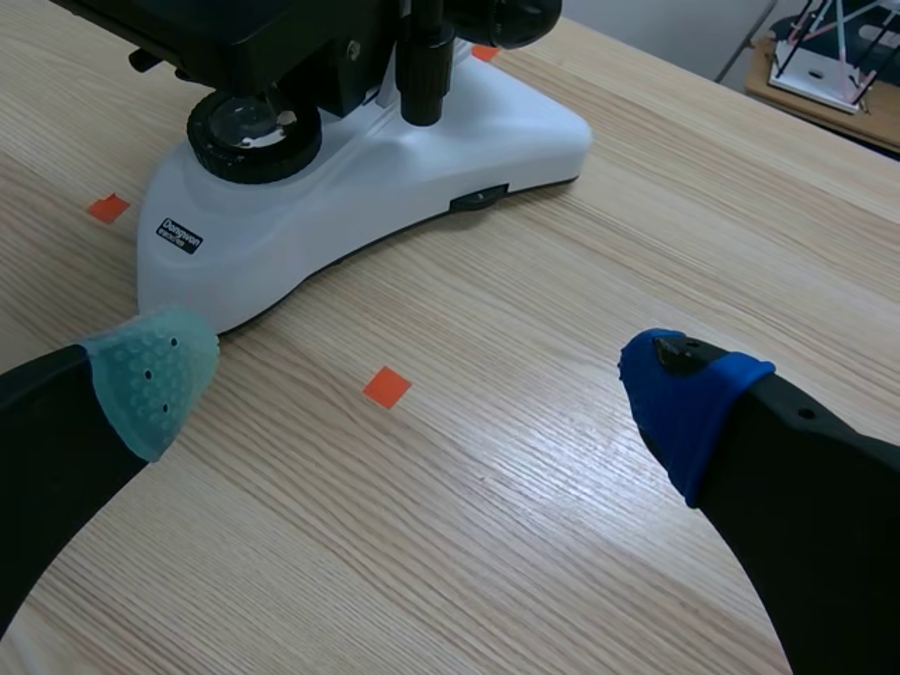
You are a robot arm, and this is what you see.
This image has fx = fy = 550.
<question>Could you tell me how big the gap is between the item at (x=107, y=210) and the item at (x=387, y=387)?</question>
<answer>approx. 19.6 cm</answer>
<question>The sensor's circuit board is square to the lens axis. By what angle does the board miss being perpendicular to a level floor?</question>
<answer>approx. 61 deg</answer>
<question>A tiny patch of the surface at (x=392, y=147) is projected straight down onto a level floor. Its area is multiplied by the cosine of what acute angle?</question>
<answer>approx. 25 deg</answer>
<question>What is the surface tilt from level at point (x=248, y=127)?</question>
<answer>approx. 3 deg</answer>
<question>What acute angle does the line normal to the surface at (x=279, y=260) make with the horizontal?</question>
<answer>approx. 5 deg</answer>
